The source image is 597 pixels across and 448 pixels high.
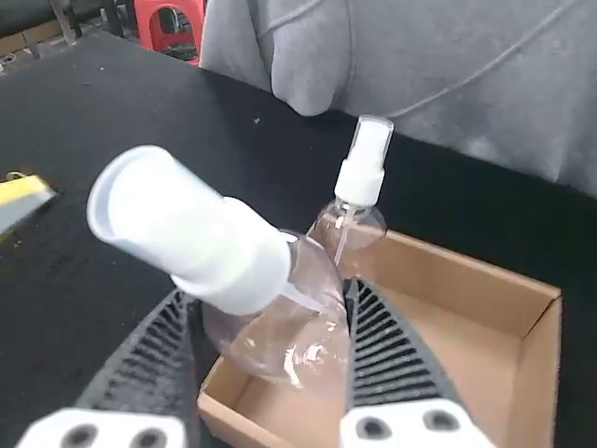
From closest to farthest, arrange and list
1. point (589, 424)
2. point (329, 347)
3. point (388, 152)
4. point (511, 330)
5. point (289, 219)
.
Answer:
point (329, 347) → point (589, 424) → point (511, 330) → point (289, 219) → point (388, 152)

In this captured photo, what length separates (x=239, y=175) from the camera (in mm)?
380

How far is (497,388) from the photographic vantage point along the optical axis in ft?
0.835

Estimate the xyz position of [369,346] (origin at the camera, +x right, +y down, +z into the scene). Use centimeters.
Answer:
(1.8, 3.0, 10.0)

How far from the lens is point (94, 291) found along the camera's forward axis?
307mm

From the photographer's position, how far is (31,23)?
1.099 meters

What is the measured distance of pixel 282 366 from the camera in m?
0.123

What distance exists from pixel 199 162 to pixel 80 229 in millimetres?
115

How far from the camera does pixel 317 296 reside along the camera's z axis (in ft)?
0.391

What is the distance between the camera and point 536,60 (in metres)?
0.320

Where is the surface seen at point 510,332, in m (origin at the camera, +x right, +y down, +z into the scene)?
(0.141, 0.073, 0.276)

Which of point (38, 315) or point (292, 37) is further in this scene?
point (292, 37)

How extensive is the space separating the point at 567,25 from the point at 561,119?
6.9cm

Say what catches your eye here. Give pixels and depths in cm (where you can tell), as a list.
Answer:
- cardboard box [466, 309]: 28.2 cm
- clear bottle [284, 327]

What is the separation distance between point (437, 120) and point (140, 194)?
363mm

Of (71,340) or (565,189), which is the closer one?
(71,340)

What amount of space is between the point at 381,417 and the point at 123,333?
24.8cm

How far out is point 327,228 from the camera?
23.7 cm
